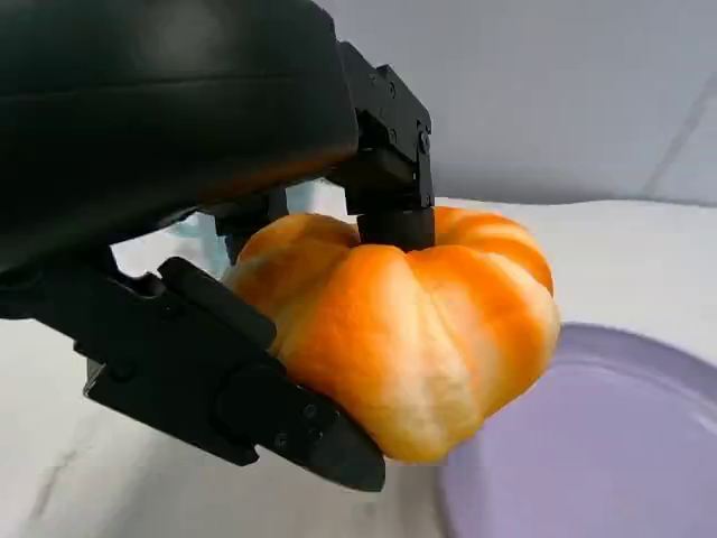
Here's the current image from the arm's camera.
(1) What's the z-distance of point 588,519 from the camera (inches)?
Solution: about 7.8 inches
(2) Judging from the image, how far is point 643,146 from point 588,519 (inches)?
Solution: about 15.0 inches
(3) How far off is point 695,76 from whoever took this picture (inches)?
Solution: about 15.5 inches
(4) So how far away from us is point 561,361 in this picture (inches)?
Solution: about 10.5 inches
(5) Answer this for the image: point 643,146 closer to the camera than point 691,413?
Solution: nope
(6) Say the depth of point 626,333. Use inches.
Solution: about 10.5 inches
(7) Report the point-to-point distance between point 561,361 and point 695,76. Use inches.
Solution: about 12.6 inches
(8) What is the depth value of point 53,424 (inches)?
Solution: about 8.5 inches
